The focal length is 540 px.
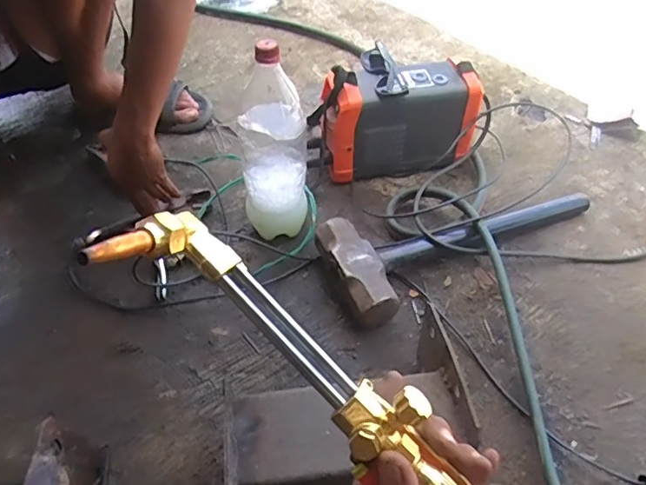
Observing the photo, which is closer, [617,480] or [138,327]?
[617,480]

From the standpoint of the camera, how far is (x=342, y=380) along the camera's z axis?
1.094ft

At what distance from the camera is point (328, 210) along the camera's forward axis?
0.870 metres

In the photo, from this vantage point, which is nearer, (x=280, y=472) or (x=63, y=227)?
(x=280, y=472)

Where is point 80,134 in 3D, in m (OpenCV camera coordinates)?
(-0.436, -0.195, 0.988)

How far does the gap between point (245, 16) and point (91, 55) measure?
0.471 meters

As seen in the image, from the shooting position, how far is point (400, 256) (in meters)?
0.757

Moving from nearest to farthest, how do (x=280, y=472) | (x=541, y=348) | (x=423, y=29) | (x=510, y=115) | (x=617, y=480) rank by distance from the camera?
(x=280, y=472), (x=617, y=480), (x=541, y=348), (x=510, y=115), (x=423, y=29)

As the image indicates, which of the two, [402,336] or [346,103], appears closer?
[402,336]

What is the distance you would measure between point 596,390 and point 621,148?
54.5cm

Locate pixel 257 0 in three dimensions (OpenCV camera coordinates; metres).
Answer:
(-0.156, -0.578, 1.298)

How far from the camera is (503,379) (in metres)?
0.673

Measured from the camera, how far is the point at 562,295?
2.505 ft

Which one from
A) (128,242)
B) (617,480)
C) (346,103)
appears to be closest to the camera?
(128,242)

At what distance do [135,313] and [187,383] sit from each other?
0.144m

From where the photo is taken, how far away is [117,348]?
2.365 feet

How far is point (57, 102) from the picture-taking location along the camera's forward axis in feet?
3.462

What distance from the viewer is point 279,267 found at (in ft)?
2.604

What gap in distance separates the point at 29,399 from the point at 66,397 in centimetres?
4.1

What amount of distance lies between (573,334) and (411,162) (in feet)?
1.222

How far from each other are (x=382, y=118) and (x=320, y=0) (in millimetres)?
644

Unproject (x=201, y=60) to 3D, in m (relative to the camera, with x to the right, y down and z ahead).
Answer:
(-0.254, -0.383, 1.148)

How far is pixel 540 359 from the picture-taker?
0.688m
